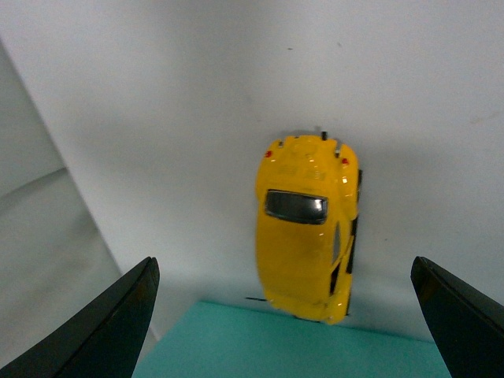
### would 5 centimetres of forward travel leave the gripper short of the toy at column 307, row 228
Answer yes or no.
no

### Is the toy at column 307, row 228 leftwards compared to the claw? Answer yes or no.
no

